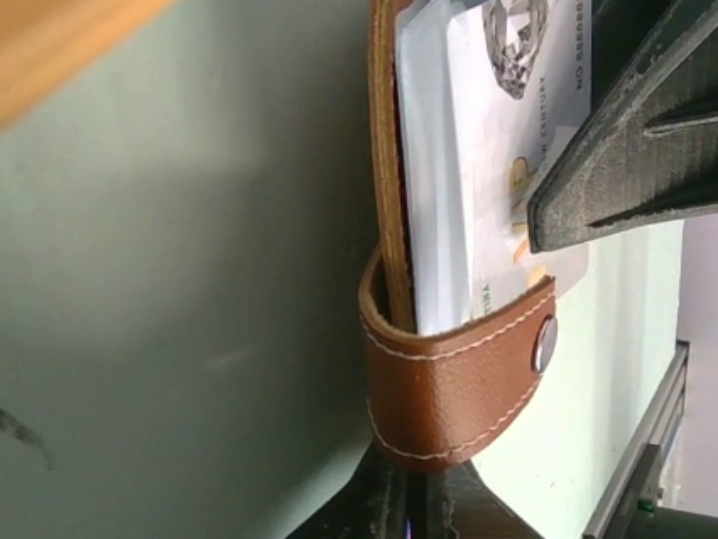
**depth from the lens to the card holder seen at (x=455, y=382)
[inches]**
Roughly 4.5 inches.

